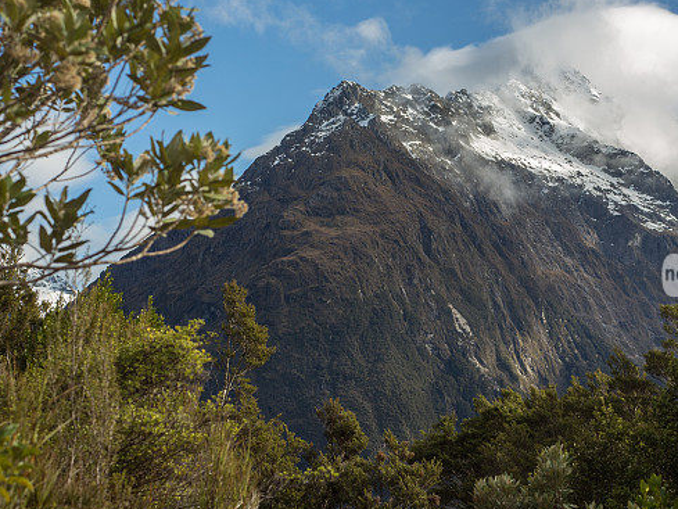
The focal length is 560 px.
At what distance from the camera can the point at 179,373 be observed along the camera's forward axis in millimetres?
9537

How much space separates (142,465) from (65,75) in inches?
242

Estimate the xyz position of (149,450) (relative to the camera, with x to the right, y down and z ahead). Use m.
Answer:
(-2.38, 2.52, 7.41)

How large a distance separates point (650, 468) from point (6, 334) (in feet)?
39.4

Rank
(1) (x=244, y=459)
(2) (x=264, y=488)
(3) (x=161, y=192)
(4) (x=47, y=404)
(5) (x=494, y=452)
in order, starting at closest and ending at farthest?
(3) (x=161, y=192) < (4) (x=47, y=404) < (1) (x=244, y=459) < (2) (x=264, y=488) < (5) (x=494, y=452)

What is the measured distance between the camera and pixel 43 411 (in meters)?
5.58

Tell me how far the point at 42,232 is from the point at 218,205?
2.54 ft

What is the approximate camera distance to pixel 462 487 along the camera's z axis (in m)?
25.0

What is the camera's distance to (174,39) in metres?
2.69

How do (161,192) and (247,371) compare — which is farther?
(247,371)

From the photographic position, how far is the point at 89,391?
15.9 ft

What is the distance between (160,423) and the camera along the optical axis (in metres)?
7.40

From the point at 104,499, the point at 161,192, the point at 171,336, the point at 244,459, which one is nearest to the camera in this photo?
the point at 161,192

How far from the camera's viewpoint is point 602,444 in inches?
475

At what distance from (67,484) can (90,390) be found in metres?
1.07

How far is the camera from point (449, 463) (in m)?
27.9

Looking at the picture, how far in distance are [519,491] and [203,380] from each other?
20.3 feet

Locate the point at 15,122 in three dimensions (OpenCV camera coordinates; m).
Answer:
(-1.44, -0.59, 2.77)

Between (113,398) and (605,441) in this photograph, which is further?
(605,441)

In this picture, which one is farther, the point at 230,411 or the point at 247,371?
the point at 247,371

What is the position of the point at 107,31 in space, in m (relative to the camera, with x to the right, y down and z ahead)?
(-1.02, -1.00, 2.71)

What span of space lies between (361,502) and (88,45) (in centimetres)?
1834

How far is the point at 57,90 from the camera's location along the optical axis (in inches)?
112
